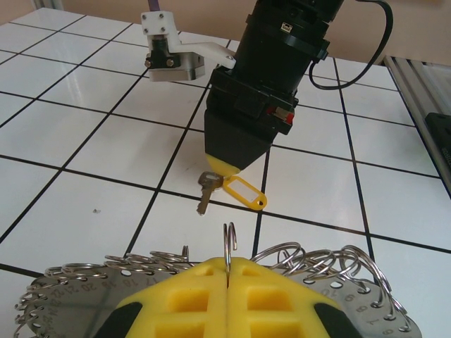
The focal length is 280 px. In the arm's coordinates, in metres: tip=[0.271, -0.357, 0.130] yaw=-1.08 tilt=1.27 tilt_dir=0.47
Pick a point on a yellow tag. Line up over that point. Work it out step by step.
Yellow tag: pixel (244, 191)
Spot straight below the gripper: below the picture
Gap right in the picture ≈ 0.027 m
Gap up in the picture ≈ 0.140 m
Picture right, in the arm's axes = (cos(yaw), sin(yaw)) = (cos(-1.08), sin(-1.08)) = (0.471, -0.882)
Picture up, in the arm's axes = (-sin(yaw), cos(yaw)) = (0.882, 0.471)
Move = gap right * picture right + gap up * picture up = 0.027 * (0.471, -0.882) + 0.140 * (0.882, 0.471) = (0.136, 0.042) m
Target = tip + move = (0.271, -0.357) + (0.136, 0.042) = (0.407, -0.315) m
Length of the move = sqrt(0.136^2 + 0.042^2) = 0.142 m
Lined up before moving (within 0.02 m)? 0.142 >= 0.02, so no
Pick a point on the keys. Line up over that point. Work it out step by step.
Keys: pixel (205, 194)
Spot straight below the gripper: below the picture
Gap right in the picture ≈ -0.012 m
Gap up in the picture ≈ 0.134 m
Picture right, in the arm's axes = (cos(yaw), sin(yaw)) = (cos(-1.08), sin(-1.08)) = (0.471, -0.882)
Picture up, in the arm's axes = (-sin(yaw), cos(yaw)) = (0.882, 0.471)
Move = gap right * picture right + gap up * picture up = -0.012 * (0.471, -0.882) + 0.134 * (0.882, 0.471) = (0.113, 0.074) m
Target = tip + move = (0.271, -0.357) + (0.113, 0.074) = (0.384, -0.283) m
Length of the move = sqrt(0.113^2 + 0.074^2) = 0.135 m
Lined up before moving (within 0.02 m)? 0.135 >= 0.02, so no
